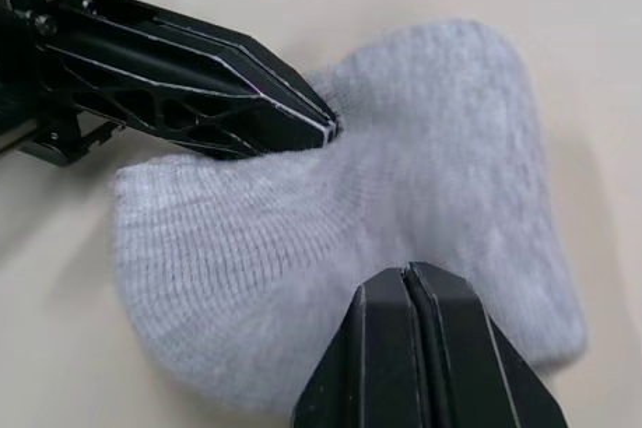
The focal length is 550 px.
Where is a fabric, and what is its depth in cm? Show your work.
Pixel: (246, 256)
Opposite edges: (117, 281), (545, 183)
Apparent span = √((545 - 117)² + (281 - 183)²) = 439 px
Real span ≈ 8.9 cm
Depth = focal length × real span / apparent span = 550 × 8.9 / 439 = 11.2 cm
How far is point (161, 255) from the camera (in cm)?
11.3
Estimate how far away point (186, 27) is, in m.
0.13
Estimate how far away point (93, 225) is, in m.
0.16
